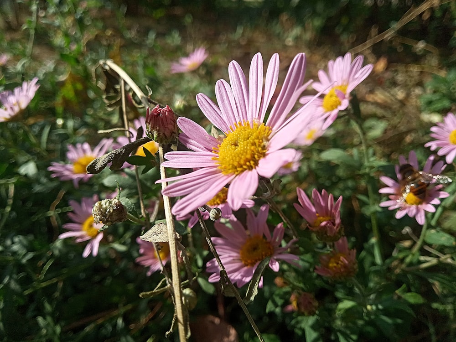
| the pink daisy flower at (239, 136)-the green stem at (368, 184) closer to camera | The pink daisy flower |
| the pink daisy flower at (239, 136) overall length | 6.2cm |
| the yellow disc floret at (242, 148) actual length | 2.0cm |
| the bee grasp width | 1.1cm |
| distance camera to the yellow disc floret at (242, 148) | 13.8cm |
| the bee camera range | 17.2cm |
